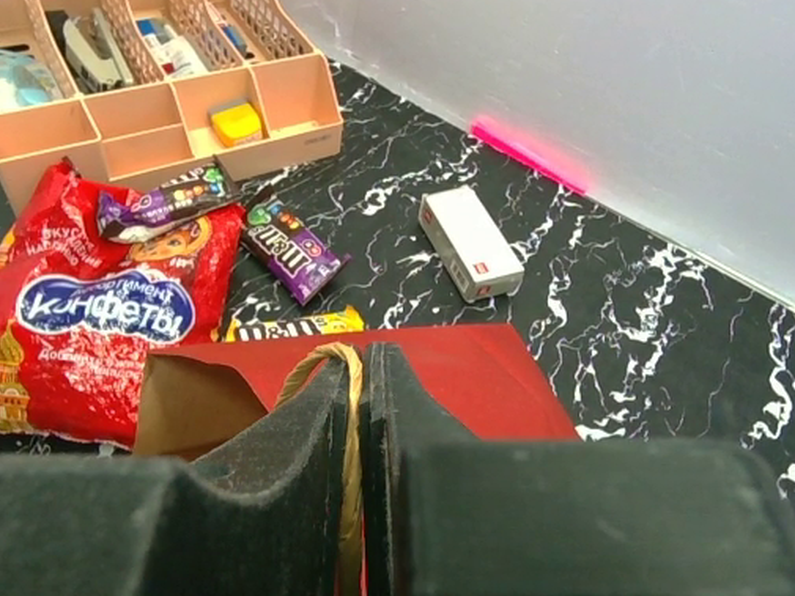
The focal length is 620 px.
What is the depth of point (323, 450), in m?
0.094
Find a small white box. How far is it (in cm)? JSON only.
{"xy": [482, 263], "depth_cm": 57.1}
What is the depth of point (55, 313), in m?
0.425
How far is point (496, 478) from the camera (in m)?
0.035
